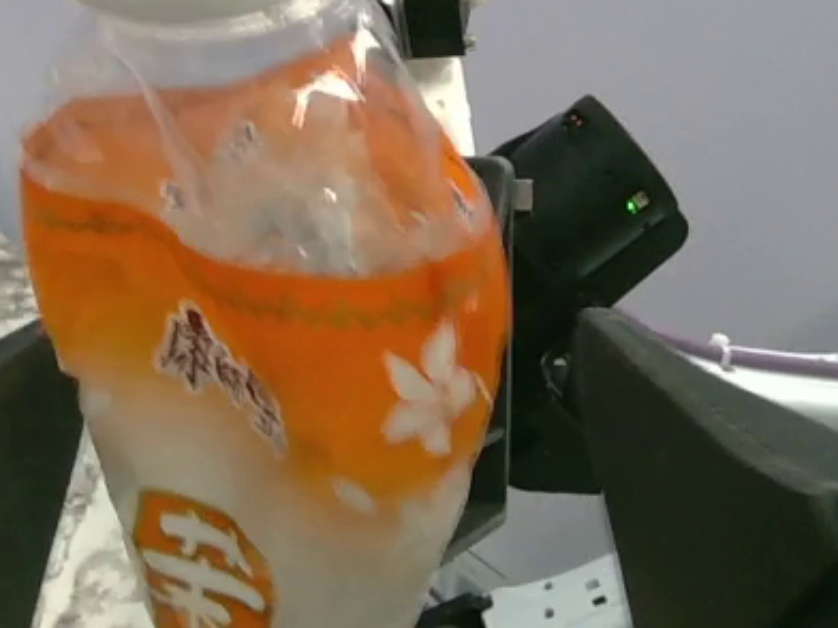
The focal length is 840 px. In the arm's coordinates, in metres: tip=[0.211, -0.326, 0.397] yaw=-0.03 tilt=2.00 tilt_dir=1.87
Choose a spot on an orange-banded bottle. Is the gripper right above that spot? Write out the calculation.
Orange-banded bottle: at (264, 238)
Where the gripper would land: below the image
Error right in the image ≈ -0.024 m
Error up in the image ≈ -0.054 m (as if seen from straight overhead; perspective puts the point's pixel above the landing spot)
Image right, in the arm's axes = (cos(yaw), sin(yaw)) = (cos(-0.03), sin(-0.03)) = (1.000, -0.030)
Image up, in the arm's axes = (-sin(yaw), cos(yaw)) = (0.030, 1.000)
Move = error right * image right + error up * image up = -0.024 * (1.000, -0.030) + (-0.054) * (0.030, 1.000) = (-0.026, -0.053) m
New position = tip + move = (0.211, -0.326) + (-0.026, -0.053) = (0.185, -0.379) m
Distance to move = sqrt((-0.026)^2 + (-0.053)^2) = 0.059 m
Lined up (within 0.02 m)? 0.059 >= 0.02, so no
